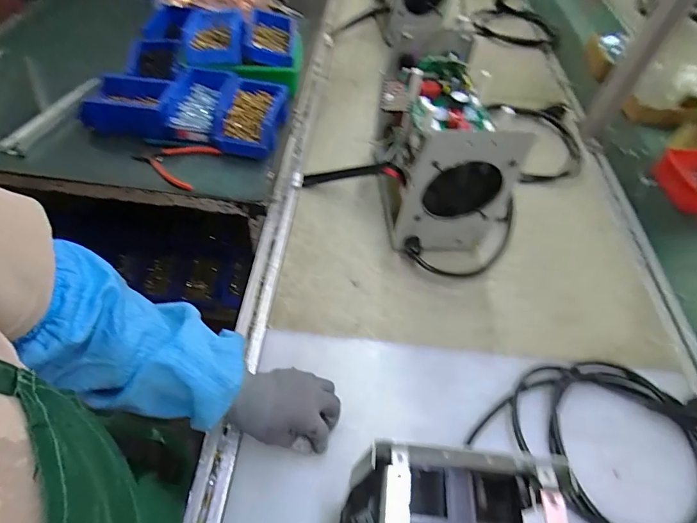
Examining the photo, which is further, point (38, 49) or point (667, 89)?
point (38, 49)

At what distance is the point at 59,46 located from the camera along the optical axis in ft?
3.84

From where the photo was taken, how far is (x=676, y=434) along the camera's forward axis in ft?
1.63

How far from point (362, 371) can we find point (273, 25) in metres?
0.81

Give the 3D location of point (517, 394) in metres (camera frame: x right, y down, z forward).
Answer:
(0.223, 0.175, 0.523)

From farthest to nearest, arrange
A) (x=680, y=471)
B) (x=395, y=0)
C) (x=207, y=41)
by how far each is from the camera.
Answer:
(x=395, y=0) → (x=207, y=41) → (x=680, y=471)

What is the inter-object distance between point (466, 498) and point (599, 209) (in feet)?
2.15

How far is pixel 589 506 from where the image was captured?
444mm

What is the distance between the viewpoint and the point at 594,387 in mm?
537

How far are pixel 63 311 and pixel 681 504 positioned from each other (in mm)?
665

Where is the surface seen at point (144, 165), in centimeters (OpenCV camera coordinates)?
(-37.5, -17.6, 73.2)

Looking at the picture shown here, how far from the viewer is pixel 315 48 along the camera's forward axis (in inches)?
42.93

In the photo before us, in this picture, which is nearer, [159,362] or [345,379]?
[159,362]

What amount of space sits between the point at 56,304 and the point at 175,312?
123 millimetres

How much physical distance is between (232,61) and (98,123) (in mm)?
287

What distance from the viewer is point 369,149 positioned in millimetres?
803

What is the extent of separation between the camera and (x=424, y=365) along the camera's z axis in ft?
1.77

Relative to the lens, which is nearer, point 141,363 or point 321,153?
point 141,363

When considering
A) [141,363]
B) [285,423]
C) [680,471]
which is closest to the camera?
[141,363]

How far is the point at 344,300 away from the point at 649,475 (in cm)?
43.2

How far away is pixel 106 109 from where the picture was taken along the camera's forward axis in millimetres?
726

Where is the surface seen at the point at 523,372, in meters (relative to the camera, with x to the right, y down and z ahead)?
(0.237, 0.150, 0.539)

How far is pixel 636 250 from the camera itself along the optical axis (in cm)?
69.8
